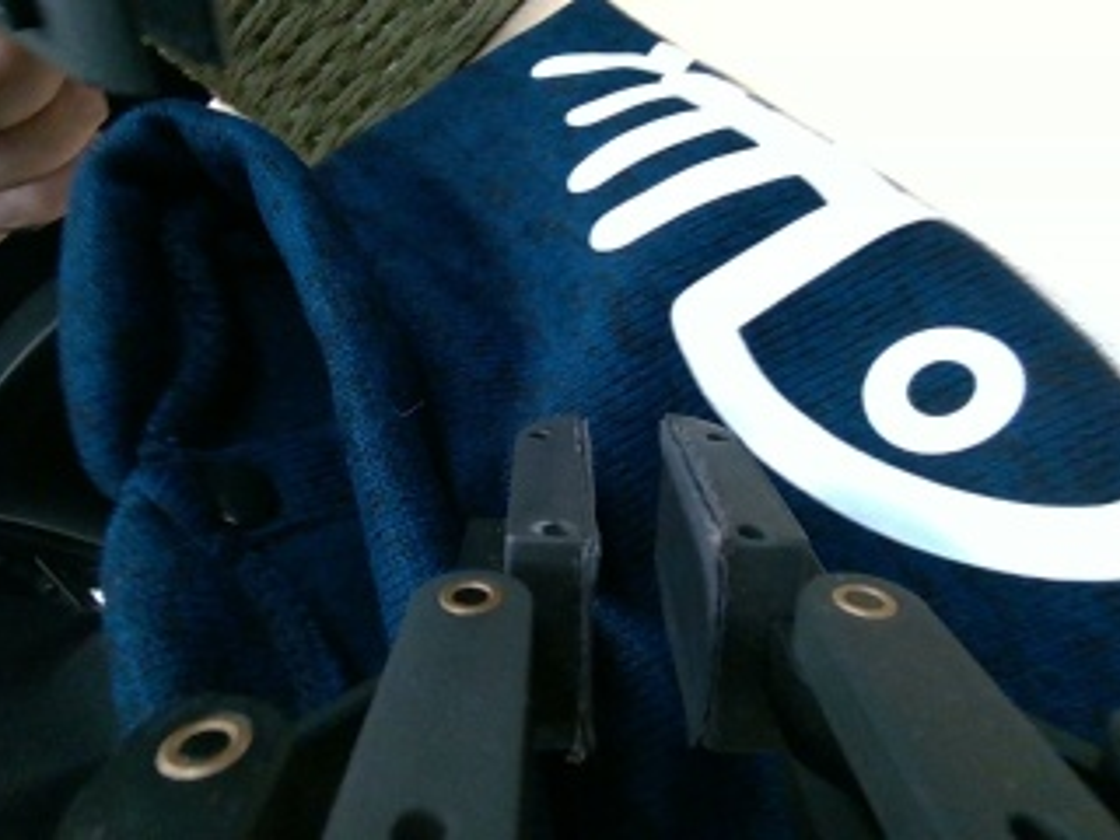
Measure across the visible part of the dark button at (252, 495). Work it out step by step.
Real size ~ 1.4 cm
Edges: (211, 495), (278, 495)
Apparent size = 278 - 211 = 67 px
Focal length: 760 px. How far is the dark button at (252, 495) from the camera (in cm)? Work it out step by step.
Depth = focal length * real size / apparent size = 760 * 1.4 / 67 = 15.9 cm
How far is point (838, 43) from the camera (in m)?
0.200
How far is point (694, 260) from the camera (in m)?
0.154
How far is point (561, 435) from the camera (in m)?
0.105
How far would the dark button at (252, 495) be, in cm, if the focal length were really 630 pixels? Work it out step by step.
Depth = focal length * real size / apparent size = 630 * 1.4 / 67 = 13.2 cm
